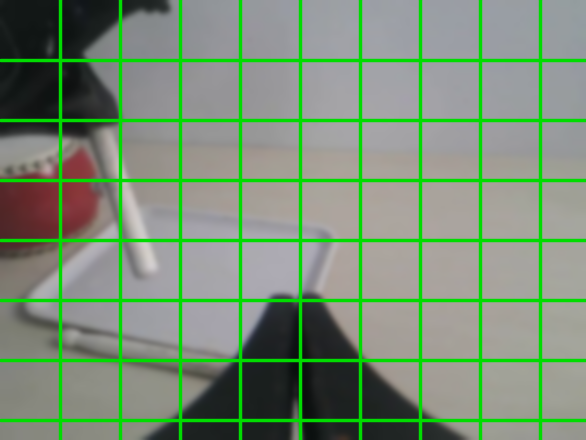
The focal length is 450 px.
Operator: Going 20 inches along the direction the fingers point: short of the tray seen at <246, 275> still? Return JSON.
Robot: {"answer": false}
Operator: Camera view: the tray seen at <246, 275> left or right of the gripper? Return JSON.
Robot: {"answer": "left"}
